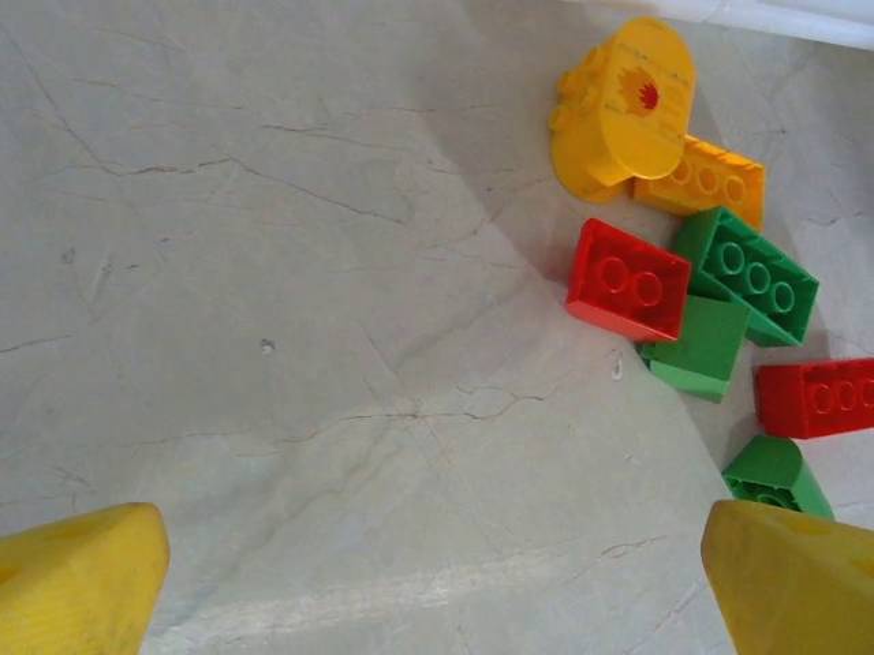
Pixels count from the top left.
Q1. If the image centre were the origin and the x-axis pointed left, would the red brick at 628,280's x value be positive or negative?
A. positive
B. negative
A1. B

Q2. If the image were mirrored left to right before planning, on which side, left or right, would the orange brick at 699,178 appear?
A. left
B. right
A2. A

Q3. After a quarter turn to the left, which edge would the red brick at 628,280 be closer to, the bottom or top?
A. top
B. bottom
A3. A

